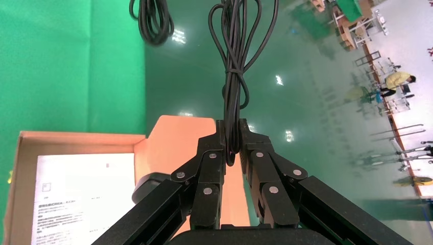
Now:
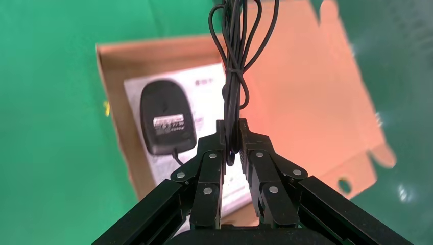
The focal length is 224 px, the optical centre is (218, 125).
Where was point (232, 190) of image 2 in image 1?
out of view
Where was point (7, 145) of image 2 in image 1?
out of view
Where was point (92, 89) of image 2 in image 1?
[3, 158]
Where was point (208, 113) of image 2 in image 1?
[111, 194]
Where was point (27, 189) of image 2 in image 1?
out of view
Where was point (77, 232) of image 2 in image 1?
out of view
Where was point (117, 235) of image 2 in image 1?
on the gripper
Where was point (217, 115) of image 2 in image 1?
[119, 196]
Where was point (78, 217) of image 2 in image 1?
out of view
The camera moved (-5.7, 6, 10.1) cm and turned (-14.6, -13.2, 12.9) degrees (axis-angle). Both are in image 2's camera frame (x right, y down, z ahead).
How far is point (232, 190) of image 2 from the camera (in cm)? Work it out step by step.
Match in image 1: out of view, so can't triangulate
Estimated depth: about 32.7 cm
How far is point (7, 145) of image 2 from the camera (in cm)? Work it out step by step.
Match in image 1: out of view, so can't triangulate
Estimated depth: about 22.4 cm
